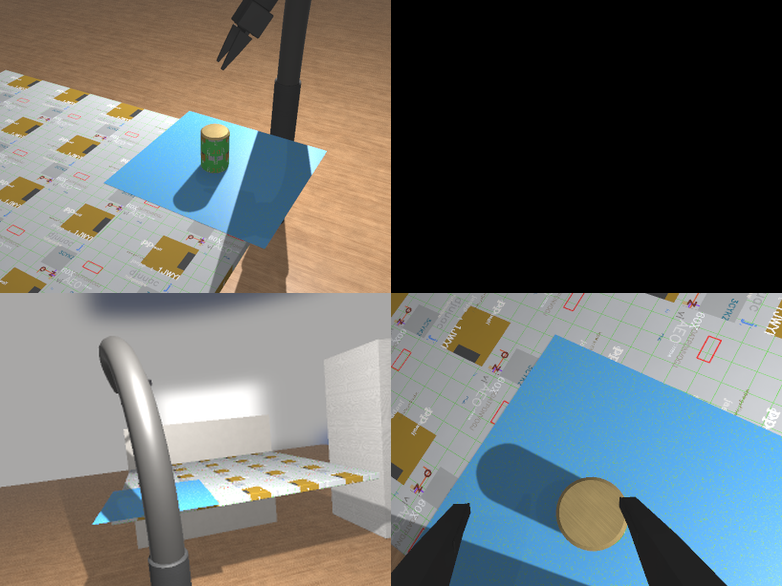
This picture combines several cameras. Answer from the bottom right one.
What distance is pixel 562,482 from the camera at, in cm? The depth is 47.4 centimeters.
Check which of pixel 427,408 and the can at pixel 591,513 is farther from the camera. I think pixel 427,408.
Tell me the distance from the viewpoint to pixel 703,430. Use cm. Estimated at 47.6 centimeters.
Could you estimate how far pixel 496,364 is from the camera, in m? I'd estimate 0.538 meters.
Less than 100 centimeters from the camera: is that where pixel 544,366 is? yep
